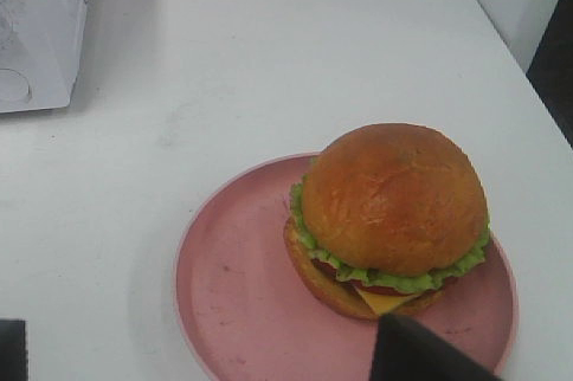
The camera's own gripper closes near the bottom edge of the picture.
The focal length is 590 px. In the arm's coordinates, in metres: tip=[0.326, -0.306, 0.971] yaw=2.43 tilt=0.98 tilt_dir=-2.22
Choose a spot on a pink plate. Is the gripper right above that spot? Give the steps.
Pink plate: pixel (248, 324)
Spot straight below the gripper: below the image
Offset right in the image ≈ 0.016 m
Offset up in the image ≈ 0.118 m
Image right, in the arm's axes = (cos(yaw), sin(yaw)) = (cos(2.43), sin(2.43)) = (-0.757, 0.653)
Image up, in the arm's axes = (-sin(yaw), cos(yaw)) = (-0.653, -0.757)
Move = offset right * image right + offset up * image up = 0.016 * (-0.757, 0.653) + 0.118 * (-0.653, -0.757) = (-0.089, -0.079) m
Target = tip + move = (0.326, -0.306) + (-0.089, -0.079) = (0.237, -0.385) m
Length of the move = sqrt((-0.089)^2 + (-0.079)^2) = 0.119 m
Lined up (within 0.02 m)? 0.119 >= 0.02, so no
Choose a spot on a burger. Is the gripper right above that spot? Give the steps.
Burger: pixel (390, 219)
Spot straight below the gripper: below the image
Offset right in the image ≈ 0.095 m
Offset up in the image ≈ 0.137 m
Image right, in the arm's axes = (cos(yaw), sin(yaw)) = (cos(2.43), sin(2.43)) = (-0.757, 0.653)
Image up, in the arm's axes = (-sin(yaw), cos(yaw)) = (-0.653, -0.757)
Move = offset right * image right + offset up * image up = 0.095 * (-0.757, 0.653) + 0.137 * (-0.653, -0.757) = (-0.161, -0.042) m
Target = tip + move = (0.326, -0.306) + (-0.161, -0.042) = (0.165, -0.348) m
Length of the move = sqrt((-0.161)^2 + (-0.042)^2) = 0.166 m
Lined up (within 0.02 m)? 0.166 >= 0.02, so no
